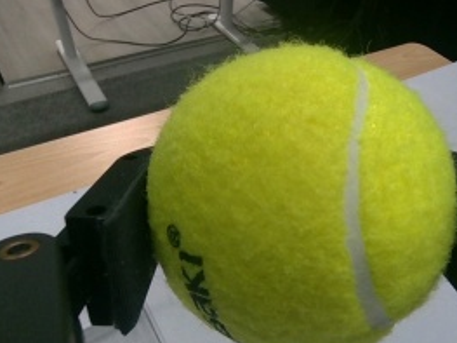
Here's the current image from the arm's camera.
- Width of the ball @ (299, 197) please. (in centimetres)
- 5.4cm
